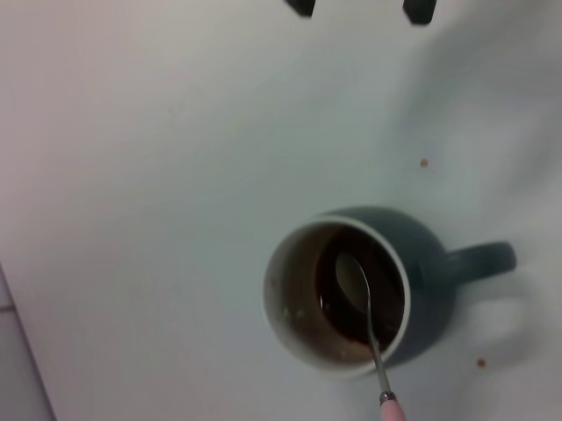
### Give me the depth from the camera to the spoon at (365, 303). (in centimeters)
Estimated at 33cm.

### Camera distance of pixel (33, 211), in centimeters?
Depth: 50cm.

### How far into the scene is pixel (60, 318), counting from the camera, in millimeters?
Maybe 476mm.

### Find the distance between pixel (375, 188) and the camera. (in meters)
The depth is 0.34m.

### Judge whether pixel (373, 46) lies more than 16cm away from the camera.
yep

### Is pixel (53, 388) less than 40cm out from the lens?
nope

